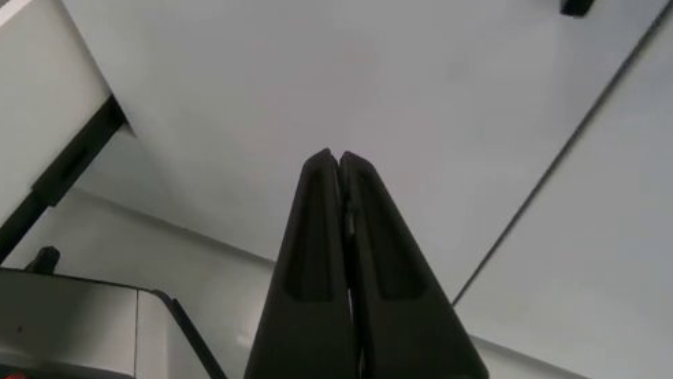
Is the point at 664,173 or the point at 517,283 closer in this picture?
the point at 664,173

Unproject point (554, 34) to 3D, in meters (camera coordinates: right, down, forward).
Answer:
(0.098, -0.070, 0.205)

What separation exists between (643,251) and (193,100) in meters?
0.337

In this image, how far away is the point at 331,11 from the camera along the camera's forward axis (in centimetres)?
23.7

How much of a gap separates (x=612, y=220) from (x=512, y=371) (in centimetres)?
39.1

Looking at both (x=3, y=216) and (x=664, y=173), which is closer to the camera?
(x=664, y=173)

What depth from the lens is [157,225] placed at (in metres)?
0.725

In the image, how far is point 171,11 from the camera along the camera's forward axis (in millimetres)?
281

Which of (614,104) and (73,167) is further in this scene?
(73,167)

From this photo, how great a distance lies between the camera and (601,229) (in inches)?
11.74

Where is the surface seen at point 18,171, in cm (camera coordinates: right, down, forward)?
(-26.6, -1.5, 35.6)

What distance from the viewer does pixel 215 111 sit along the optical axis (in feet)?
1.158

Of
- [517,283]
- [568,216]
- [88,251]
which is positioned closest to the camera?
[568,216]

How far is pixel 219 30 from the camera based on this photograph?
27.9 cm

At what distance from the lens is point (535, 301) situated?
40.4cm

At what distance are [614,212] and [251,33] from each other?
0.248 m

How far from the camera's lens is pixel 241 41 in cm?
28.0

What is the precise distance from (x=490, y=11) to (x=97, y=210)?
726mm

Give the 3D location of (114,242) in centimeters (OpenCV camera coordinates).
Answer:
(-36.2, 8.7, 70.7)

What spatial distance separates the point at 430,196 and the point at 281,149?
0.122m

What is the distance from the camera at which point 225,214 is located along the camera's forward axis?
510mm

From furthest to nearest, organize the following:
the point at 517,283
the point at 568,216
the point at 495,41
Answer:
the point at 517,283 → the point at 568,216 → the point at 495,41

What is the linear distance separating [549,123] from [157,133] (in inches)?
13.21
